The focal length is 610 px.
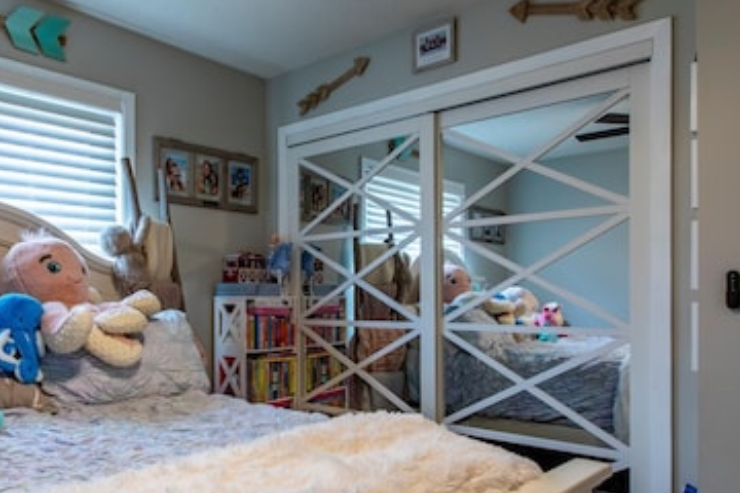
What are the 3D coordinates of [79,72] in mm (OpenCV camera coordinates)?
(-1361, -806, 2764)

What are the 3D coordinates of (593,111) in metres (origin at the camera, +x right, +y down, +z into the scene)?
(0.85, -0.51, 2.59)

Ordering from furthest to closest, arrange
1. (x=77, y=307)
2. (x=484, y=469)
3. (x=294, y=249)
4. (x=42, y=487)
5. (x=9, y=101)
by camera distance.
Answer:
(x=294, y=249) → (x=9, y=101) → (x=77, y=307) → (x=484, y=469) → (x=42, y=487)

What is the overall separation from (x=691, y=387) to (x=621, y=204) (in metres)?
0.70

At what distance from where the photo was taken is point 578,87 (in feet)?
8.60

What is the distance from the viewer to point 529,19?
2749 millimetres

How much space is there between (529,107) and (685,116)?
0.59 metres

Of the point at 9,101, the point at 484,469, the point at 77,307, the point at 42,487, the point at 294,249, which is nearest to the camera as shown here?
the point at 42,487

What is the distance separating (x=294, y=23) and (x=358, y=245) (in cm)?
111

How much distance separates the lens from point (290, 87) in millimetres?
3577

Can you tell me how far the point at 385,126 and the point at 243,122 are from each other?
0.90 m

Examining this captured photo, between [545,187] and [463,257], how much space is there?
45 cm

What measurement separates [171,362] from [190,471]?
3.92 feet

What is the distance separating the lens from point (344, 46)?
327 cm

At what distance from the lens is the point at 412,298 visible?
2981mm

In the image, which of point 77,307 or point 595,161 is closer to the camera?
point 77,307

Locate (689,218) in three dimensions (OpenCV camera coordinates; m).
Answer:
(1.09, -0.08, 2.31)

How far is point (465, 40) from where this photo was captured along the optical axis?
115 inches

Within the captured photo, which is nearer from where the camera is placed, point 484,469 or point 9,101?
point 484,469

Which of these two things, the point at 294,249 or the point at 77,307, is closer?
the point at 77,307

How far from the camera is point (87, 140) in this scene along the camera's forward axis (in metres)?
2.81

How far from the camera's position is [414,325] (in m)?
2.94

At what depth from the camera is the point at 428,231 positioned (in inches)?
116
